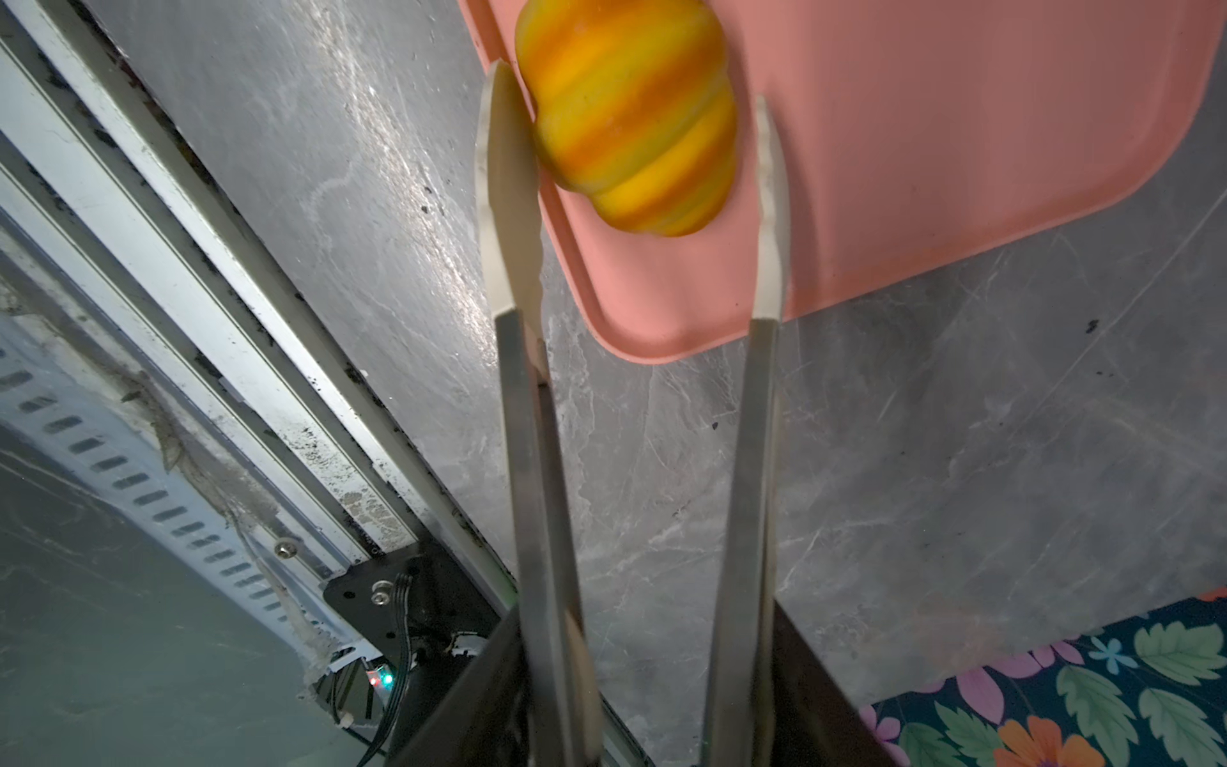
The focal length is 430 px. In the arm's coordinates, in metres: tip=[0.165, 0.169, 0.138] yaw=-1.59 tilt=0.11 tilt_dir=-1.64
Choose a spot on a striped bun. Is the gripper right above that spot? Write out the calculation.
Striped bun: at (631, 112)
Where the gripper would land: (606, 350)
Offset right in the image ≈ 0.007 m
Offset up in the image ≈ 0.093 m
Image right, in the arm's axes = (cos(yaw), sin(yaw)) = (cos(-1.59), sin(-1.59)) = (-0.019, -1.000)
Image up, in the arm's axes = (-sin(yaw), cos(yaw)) = (1.000, -0.019)
Move = offset right * image right + offset up * image up = 0.007 * (-0.019, -1.000) + 0.093 * (1.000, -0.019) = (0.093, -0.009) m
New position = tip + move = (0.165, 0.169) + (0.093, -0.009) = (0.258, 0.160) m
Length of the move = sqrt(0.093^2 + (-0.009)^2) = 0.093 m
Lined up (within 0.02 m)? 0.093 >= 0.02, so no
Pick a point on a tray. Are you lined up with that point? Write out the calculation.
Tray: at (930, 167)
Where the gripper would land: (606, 350)
Offset right in the image ≈ 0.142 m
Offset up in the image ≈ 0.077 m
Image right, in the arm's axes = (cos(yaw), sin(yaw)) = (cos(-1.59), sin(-1.59)) = (-0.019, -1.000)
Image up, in the arm's axes = (-sin(yaw), cos(yaw)) = (1.000, -0.019)
Move = offset right * image right + offset up * image up = 0.142 * (-0.019, -1.000) + 0.077 * (1.000, -0.019) = (0.074, -0.143) m
New position = tip + move = (0.165, 0.169) + (0.074, -0.143) = (0.239, 0.026) m
Length of the move = sqrt(0.074^2 + (-0.143)^2) = 0.161 m
Lined up (within 0.02 m)? 0.161 >= 0.02, so no
